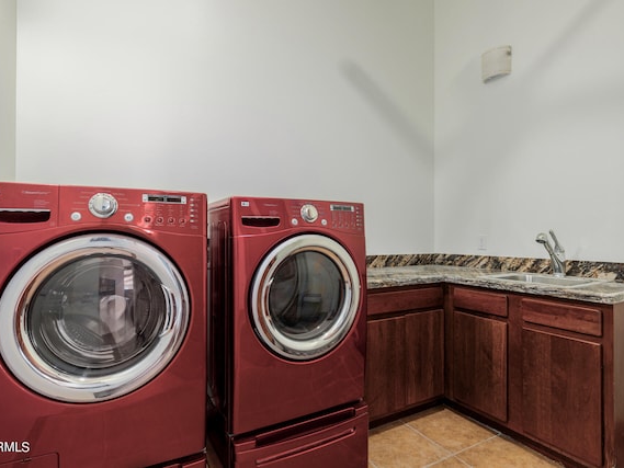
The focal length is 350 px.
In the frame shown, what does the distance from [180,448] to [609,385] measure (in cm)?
179

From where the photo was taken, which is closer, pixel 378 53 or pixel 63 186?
pixel 63 186

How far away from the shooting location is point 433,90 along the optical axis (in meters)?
3.09

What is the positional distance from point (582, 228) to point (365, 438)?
70.5 inches

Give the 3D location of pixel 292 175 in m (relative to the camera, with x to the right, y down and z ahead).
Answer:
(-0.14, -0.40, 2.36)

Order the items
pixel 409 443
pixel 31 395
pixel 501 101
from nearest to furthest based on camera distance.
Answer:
1. pixel 31 395
2. pixel 409 443
3. pixel 501 101

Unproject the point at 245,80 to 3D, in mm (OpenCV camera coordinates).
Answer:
(-427, -976, 2189)

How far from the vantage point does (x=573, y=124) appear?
7.21ft

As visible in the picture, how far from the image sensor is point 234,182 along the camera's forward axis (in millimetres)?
2151

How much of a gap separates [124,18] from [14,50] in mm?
551

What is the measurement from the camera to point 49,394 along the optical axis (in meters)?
1.01

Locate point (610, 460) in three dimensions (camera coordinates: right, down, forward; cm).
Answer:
(129, 98, 153)

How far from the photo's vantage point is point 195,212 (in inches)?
48.9

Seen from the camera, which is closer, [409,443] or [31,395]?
[31,395]

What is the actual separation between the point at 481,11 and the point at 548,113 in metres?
1.05

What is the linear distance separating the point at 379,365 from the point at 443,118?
84.8 inches

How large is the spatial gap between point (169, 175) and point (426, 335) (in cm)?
182

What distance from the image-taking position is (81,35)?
175 centimetres

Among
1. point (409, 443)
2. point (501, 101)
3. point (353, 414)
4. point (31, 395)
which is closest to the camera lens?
point (31, 395)

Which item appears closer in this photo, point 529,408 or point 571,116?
point 529,408

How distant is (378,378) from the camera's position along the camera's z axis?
1997mm

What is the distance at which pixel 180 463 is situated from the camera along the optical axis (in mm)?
1214

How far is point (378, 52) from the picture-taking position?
9.07 ft
